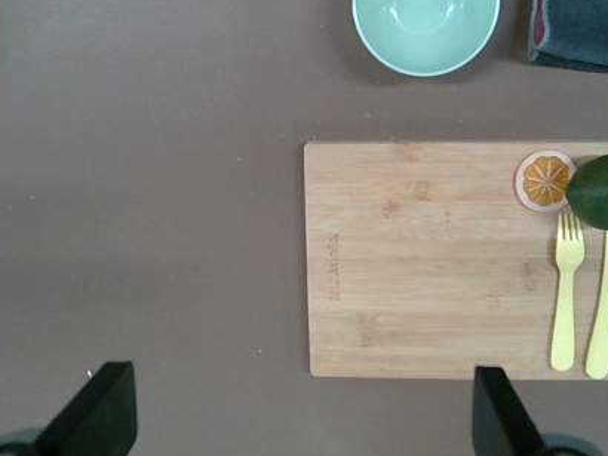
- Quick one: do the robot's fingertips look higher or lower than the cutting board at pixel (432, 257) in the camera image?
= lower
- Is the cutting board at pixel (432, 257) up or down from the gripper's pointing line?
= down
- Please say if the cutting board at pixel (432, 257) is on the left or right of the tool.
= right
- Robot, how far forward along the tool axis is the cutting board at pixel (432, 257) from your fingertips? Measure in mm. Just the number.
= 380
